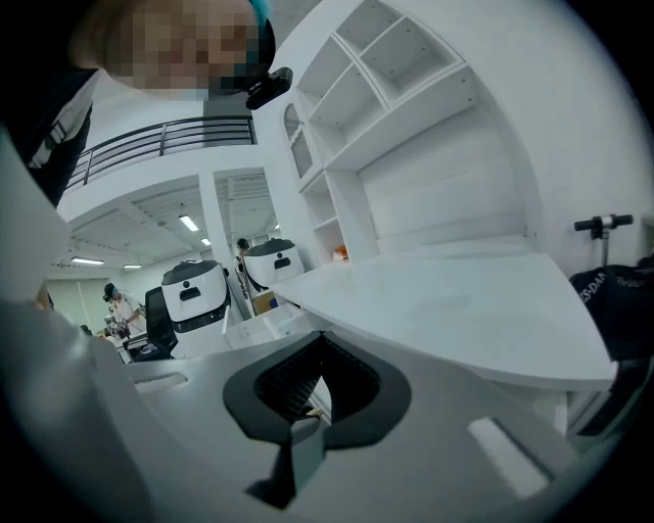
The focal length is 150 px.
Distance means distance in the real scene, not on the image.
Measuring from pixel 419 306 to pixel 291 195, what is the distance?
157.7 cm

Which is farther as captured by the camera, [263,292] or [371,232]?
[263,292]

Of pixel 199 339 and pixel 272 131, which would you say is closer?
pixel 199 339

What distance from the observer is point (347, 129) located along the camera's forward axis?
2.420 ft

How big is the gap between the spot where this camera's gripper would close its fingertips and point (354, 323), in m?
0.157

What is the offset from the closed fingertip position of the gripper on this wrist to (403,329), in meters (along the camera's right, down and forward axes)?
(0.113, 0.041, 0.083)

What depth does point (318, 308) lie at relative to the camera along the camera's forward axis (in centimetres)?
34.6

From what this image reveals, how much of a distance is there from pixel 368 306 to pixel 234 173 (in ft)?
8.421

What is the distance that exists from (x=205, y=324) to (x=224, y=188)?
8.004 ft

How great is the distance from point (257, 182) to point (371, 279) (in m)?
3.029

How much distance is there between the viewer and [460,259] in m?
0.351

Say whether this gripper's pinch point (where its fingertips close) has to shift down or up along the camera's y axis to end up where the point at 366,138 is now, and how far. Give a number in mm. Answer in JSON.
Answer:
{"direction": "up", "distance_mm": 525}

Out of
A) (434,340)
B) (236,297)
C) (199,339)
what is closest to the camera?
(434,340)

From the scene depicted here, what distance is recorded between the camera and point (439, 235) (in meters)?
0.566

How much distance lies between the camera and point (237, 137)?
1.967 meters

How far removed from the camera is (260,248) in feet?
4.431

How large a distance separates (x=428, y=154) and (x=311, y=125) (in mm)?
593

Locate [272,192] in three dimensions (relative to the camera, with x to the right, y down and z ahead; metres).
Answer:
(-0.733, -0.935, 1.964)

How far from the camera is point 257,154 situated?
1.989 metres

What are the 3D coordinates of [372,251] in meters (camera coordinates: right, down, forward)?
(0.253, -0.048, 0.819)

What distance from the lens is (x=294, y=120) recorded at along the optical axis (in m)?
0.743

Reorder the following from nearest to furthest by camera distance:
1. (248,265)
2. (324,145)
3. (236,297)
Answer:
(324,145) → (248,265) → (236,297)

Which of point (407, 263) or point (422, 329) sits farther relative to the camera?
point (407, 263)

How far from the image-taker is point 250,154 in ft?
6.364

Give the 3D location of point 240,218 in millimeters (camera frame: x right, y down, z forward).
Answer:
(-2246, -1125, 3720)

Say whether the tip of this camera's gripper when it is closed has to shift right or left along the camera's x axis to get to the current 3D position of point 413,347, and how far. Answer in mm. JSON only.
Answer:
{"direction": "right", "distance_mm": 108}

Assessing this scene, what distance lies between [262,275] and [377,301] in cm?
120.8
